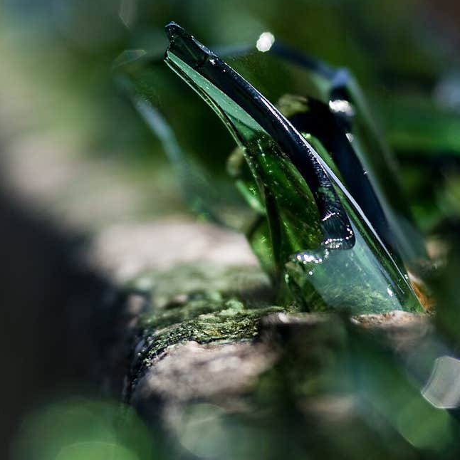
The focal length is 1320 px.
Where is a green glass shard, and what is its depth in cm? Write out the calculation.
Pixel: (281, 172)
Opposite edges: (166, 28), (404, 308)
Span in the image = sqrt((404 - 166)**2 + (308 - 28)**2) = 367 px
Actual span ~ 5.0 cm
Depth = focal length * actual span / span in the image = 1320 * 5.0 / 367 = 18.0 cm
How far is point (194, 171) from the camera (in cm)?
21.0
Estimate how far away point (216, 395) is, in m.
0.174
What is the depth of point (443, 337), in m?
0.177
